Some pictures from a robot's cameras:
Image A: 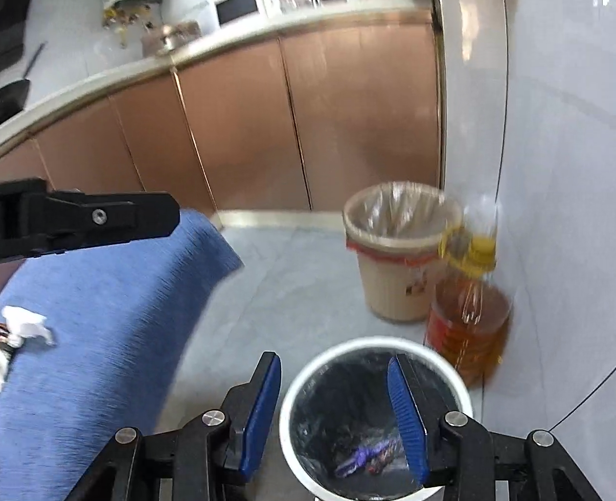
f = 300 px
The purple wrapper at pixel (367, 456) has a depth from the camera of 0.43 m.
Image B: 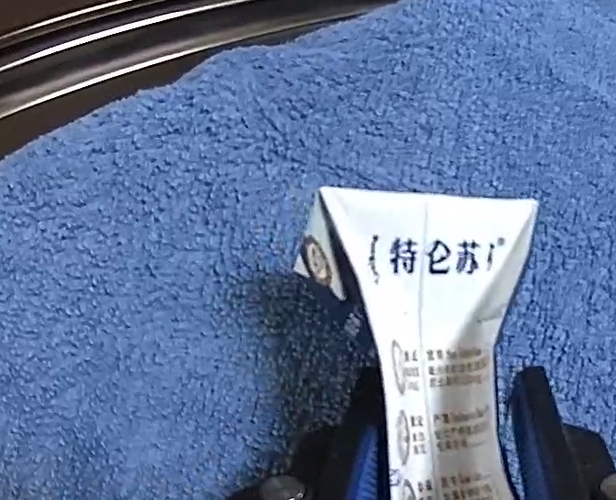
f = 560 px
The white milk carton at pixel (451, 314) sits 0.11 m from the camera.
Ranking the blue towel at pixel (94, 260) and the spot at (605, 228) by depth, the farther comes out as the spot at (605, 228).
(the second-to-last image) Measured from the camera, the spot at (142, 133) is 0.86 m away.
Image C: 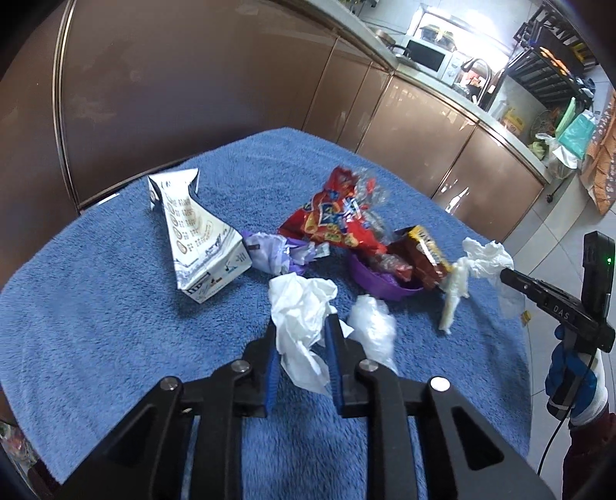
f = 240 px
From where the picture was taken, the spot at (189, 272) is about 0.13 m away.
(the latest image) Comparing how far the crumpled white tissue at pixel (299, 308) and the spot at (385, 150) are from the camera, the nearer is the crumpled white tissue at pixel (299, 308).
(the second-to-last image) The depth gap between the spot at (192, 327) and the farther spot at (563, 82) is 0.09 m.
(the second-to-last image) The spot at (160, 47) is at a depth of 0.23 m.
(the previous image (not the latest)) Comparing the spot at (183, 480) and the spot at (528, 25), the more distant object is the spot at (528, 25).
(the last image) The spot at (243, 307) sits 0.17 m from the camera.
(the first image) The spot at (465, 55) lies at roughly 0.48 m from the camera.
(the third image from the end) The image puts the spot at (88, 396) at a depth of 0.18 m.
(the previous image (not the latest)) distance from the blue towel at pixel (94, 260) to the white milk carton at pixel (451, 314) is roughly 0.09 m
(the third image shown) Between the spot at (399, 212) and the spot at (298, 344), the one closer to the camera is the spot at (298, 344).
